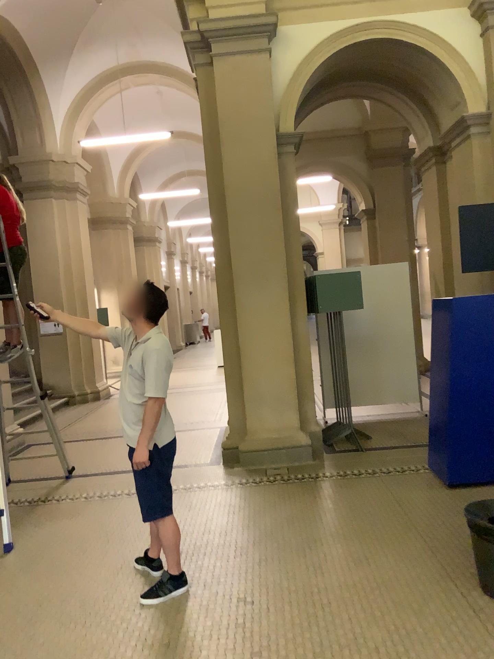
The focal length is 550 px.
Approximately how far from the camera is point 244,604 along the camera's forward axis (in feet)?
9.23

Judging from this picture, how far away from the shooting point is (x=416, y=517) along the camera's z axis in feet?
12.2

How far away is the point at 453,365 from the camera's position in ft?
13.8

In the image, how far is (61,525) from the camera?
4.12 metres

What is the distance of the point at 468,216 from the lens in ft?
14.2

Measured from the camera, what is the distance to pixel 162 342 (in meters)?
2.89

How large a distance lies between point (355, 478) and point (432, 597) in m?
1.85

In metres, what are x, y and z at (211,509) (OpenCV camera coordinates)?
(-0.28, 1.39, 4.17)

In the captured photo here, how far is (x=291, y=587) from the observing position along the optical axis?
294 cm

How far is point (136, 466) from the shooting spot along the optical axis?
111 inches

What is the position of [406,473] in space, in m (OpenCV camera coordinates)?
(1.33, 1.22, 4.59)

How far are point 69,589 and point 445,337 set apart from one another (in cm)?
314

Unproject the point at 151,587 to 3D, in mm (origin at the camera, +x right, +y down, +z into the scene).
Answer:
(-519, 1399, 2959)

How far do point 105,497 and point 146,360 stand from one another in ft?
7.67

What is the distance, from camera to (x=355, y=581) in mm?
2936

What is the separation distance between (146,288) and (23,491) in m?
2.77

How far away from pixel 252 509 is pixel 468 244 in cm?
265
